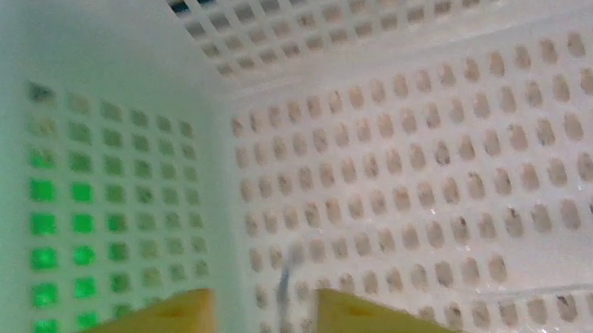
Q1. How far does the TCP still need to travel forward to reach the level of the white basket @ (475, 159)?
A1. approx. 81 millimetres

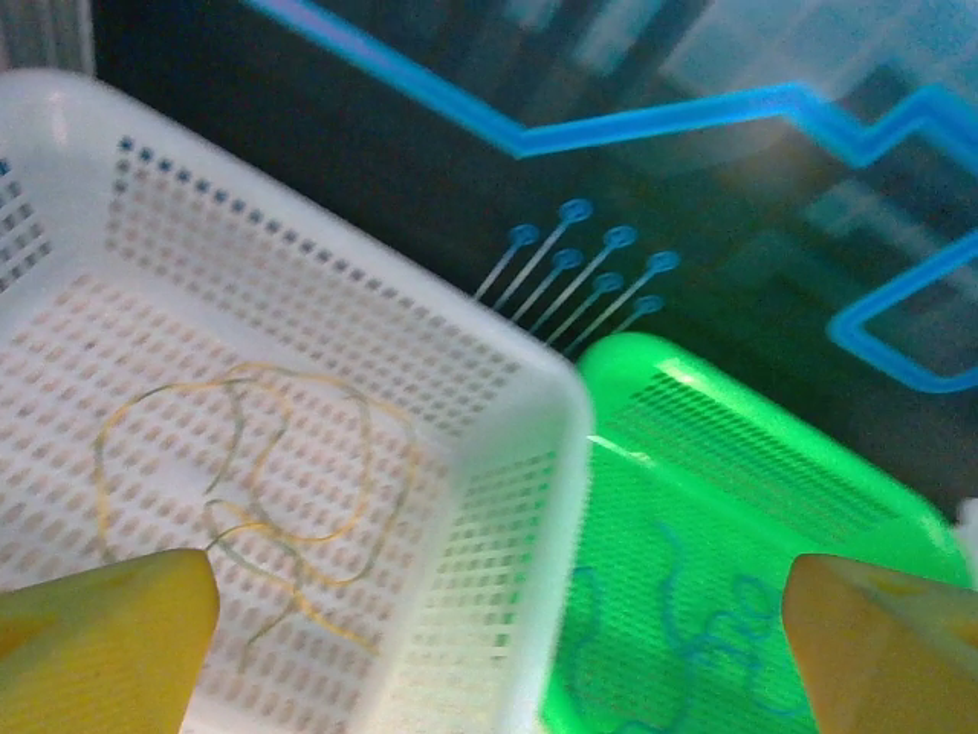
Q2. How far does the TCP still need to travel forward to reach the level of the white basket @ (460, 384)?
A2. approx. 259 millimetres

